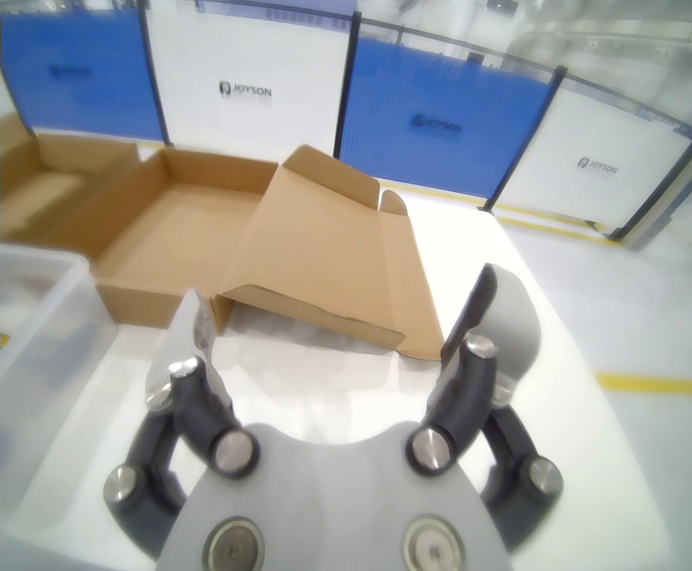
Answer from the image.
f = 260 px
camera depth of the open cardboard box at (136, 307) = 0.26 m
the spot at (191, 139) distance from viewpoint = 2.21 m
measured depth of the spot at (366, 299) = 0.33 m
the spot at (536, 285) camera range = 0.44 m
